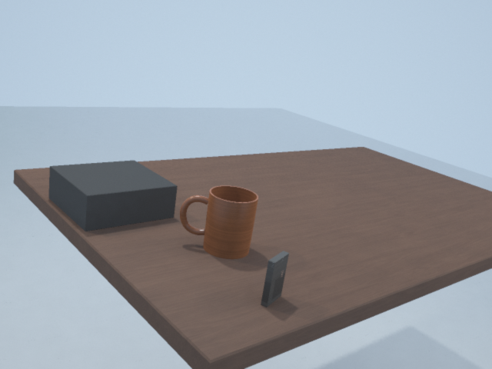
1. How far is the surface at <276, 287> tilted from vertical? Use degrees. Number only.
0
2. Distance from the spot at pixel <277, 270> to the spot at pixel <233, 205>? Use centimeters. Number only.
13.2
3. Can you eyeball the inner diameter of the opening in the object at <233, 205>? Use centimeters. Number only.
6.9
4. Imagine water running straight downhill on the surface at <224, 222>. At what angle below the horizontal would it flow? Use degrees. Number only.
90
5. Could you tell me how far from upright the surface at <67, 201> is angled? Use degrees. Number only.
0
